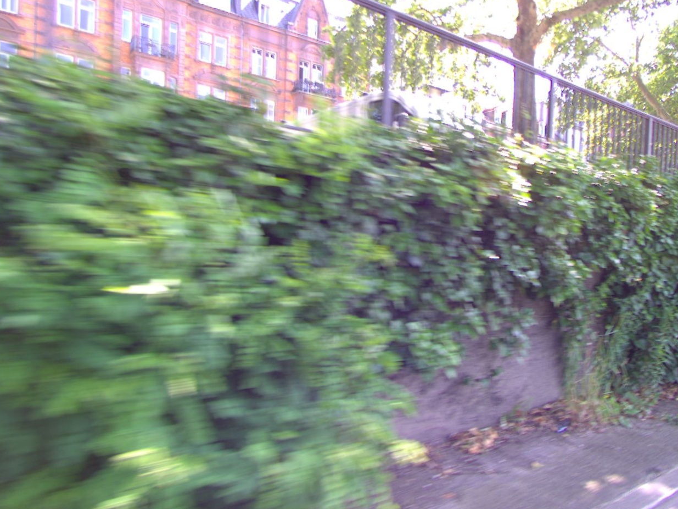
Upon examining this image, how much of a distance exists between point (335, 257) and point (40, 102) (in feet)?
4.35

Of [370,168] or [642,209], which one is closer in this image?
[370,168]

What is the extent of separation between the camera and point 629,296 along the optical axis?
4.86m

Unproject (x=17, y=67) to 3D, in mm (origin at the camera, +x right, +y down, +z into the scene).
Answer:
(-1210, -680, 2196)

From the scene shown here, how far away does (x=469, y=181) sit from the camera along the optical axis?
2970mm

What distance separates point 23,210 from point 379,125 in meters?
2.17

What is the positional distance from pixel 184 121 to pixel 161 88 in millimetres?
211

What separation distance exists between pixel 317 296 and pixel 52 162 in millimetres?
1153

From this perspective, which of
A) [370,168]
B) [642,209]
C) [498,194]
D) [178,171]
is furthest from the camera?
[642,209]

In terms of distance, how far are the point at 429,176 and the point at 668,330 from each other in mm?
3356

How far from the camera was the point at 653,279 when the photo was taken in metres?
4.83

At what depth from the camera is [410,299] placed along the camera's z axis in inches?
125

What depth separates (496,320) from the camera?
3972 millimetres

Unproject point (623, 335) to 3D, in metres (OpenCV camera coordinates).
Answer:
(2.60, 0.71, 4.76)

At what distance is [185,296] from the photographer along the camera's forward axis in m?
2.05

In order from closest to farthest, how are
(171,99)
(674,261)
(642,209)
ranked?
(171,99)
(642,209)
(674,261)

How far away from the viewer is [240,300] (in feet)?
7.14

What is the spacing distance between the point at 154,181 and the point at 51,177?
0.42 m

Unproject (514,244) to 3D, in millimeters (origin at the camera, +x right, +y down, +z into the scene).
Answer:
(1211, -68, 3660)

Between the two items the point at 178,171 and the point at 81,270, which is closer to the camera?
the point at 81,270

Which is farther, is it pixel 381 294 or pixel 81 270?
pixel 381 294

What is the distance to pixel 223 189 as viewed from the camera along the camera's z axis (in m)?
2.39

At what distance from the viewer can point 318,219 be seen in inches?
108
